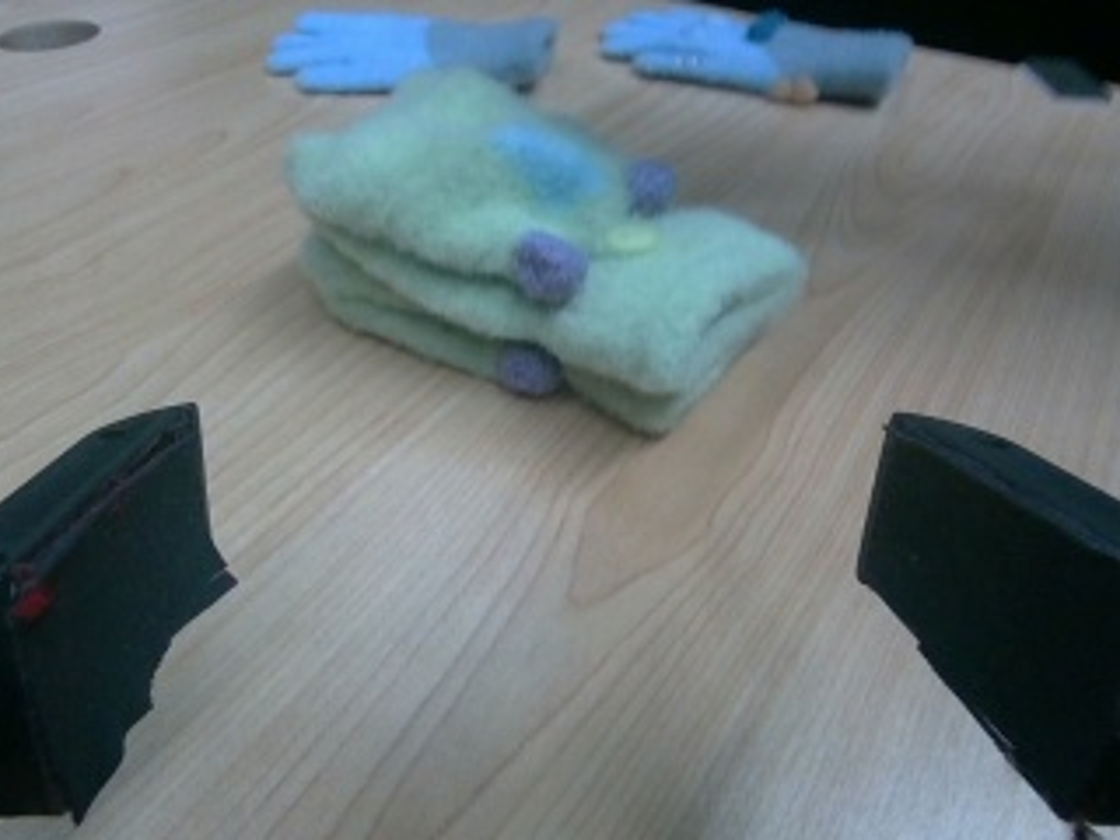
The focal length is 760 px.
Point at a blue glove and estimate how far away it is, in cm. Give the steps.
Pixel: (348, 50)
Endpoints: (271, 52), (551, 52)
Span in the image = 551 − 271 = 280 px
Real span ≈ 12.9 cm
Distance from the camera = focal length × real span / span in the image = 760 × 12.9 / 280 = 35.0 cm
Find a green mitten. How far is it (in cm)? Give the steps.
Pixel: (467, 180)
Endpoints: (346, 129), (626, 230)
Span in the image = √((626 − 346)² + (230 − 129)²) = 298 px
Real span ≈ 6.9 cm
Distance from the camera = focal length × real span / span in the image = 760 × 6.9 / 298 = 17.6 cm
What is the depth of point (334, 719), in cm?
12.6
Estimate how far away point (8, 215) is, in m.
0.249
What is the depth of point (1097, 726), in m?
0.063
